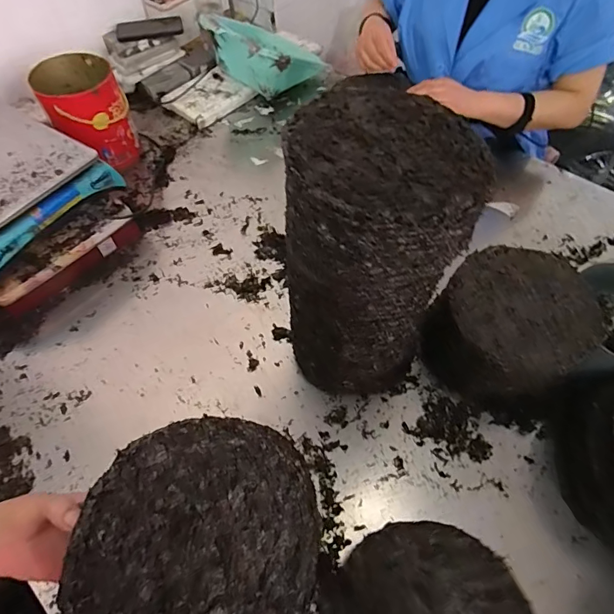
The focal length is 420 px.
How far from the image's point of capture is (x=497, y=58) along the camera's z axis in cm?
79.4

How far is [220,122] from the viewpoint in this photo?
1.034m

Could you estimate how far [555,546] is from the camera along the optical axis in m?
0.531

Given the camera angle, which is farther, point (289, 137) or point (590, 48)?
point (590, 48)

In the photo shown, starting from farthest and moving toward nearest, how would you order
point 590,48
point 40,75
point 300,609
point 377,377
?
point 40,75, point 590,48, point 377,377, point 300,609

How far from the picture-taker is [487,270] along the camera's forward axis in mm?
604

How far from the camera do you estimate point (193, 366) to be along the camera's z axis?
67.7cm

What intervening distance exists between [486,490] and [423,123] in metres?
0.479

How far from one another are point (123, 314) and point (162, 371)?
0.473 ft

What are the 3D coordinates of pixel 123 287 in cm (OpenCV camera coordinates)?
(-33.8, -3.5, 76.8)

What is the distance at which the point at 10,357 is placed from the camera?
0.690 meters

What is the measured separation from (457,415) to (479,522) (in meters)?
0.144

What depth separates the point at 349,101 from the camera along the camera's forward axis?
1.448ft

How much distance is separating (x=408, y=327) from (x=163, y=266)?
0.480 m

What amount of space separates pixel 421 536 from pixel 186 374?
408 mm

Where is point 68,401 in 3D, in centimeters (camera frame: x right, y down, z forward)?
(-36.9, 14.7, 64.7)

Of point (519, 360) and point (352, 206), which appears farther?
point (519, 360)

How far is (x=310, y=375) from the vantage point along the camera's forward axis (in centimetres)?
64.6

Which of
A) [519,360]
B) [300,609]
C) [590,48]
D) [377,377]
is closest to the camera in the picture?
[300,609]

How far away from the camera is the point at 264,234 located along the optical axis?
2.722 feet

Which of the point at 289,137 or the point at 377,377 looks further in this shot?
the point at 377,377

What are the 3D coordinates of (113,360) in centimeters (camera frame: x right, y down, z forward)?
(-31.9, 8.8, 68.7)

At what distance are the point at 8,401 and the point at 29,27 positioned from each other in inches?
36.57
